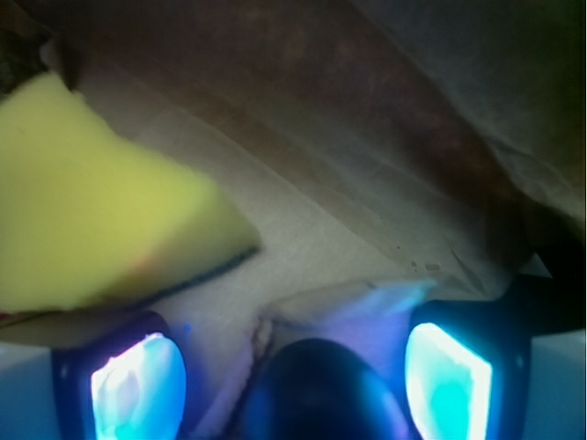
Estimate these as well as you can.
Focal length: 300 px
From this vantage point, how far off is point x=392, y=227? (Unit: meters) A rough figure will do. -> About 0.09 m.
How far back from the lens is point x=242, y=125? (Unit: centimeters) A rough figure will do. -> About 9 cm.
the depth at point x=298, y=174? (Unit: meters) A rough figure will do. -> About 0.09 m.
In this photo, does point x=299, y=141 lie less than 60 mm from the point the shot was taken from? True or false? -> False.
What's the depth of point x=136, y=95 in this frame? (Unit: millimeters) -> About 96 mm.
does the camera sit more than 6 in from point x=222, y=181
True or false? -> False.
